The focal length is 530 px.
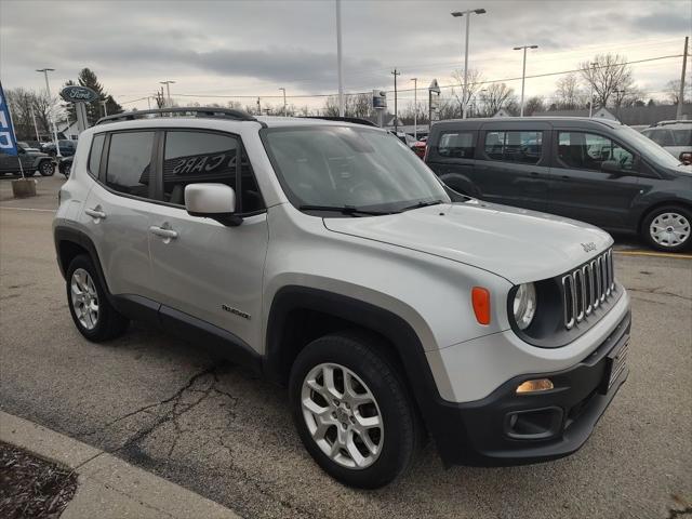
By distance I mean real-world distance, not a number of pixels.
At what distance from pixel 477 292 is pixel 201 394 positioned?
2.28 metres

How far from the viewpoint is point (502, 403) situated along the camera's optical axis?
2.10 meters

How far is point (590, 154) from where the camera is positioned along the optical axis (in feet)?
26.7

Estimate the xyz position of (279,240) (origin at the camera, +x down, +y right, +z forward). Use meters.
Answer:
(-0.10, -0.35, 2.75)

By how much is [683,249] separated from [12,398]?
848cm

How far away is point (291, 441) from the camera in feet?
9.95

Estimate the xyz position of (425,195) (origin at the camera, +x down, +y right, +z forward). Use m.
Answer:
(-0.41, 0.51, 3.41)

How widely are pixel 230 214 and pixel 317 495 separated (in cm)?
152

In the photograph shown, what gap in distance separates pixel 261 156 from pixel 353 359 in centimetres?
127

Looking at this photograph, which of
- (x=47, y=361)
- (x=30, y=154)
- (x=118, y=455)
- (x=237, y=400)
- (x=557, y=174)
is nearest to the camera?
(x=118, y=455)

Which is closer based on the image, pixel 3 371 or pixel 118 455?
pixel 118 455

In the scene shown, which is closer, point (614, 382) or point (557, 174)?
point (614, 382)

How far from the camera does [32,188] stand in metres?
18.8

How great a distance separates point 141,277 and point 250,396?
3.70 feet

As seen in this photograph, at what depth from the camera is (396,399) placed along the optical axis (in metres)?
2.28

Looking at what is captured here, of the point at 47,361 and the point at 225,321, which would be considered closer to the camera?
the point at 225,321

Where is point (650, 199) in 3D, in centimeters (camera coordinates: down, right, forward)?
(-88, 447, 777)

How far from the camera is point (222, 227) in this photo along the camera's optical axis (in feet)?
9.95

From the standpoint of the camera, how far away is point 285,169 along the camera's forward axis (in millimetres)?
2957

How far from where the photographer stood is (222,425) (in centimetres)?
322

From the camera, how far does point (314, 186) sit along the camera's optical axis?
9.71 feet

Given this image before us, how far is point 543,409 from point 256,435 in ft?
5.52

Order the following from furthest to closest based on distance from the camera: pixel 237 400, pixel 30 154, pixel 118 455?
pixel 30 154, pixel 237 400, pixel 118 455
